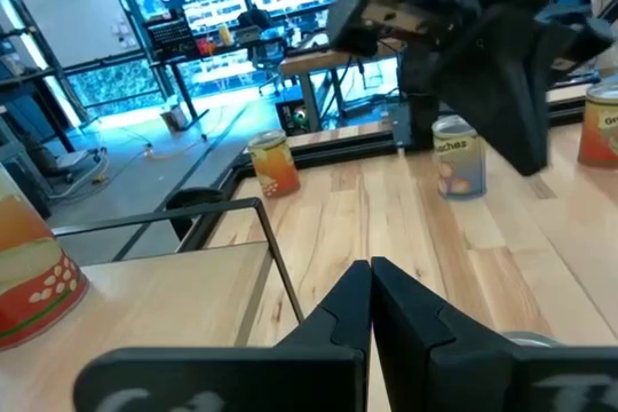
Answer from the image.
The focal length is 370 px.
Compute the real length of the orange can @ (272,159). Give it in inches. around 4 inches
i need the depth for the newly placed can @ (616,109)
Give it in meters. 0.46 meters from the camera.
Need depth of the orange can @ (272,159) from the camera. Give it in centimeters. Maybe 59 centimeters.
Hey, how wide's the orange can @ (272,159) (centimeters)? Close to 6 centimeters.
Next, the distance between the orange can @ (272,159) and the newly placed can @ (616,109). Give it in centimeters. About 47 centimeters, straight-line.
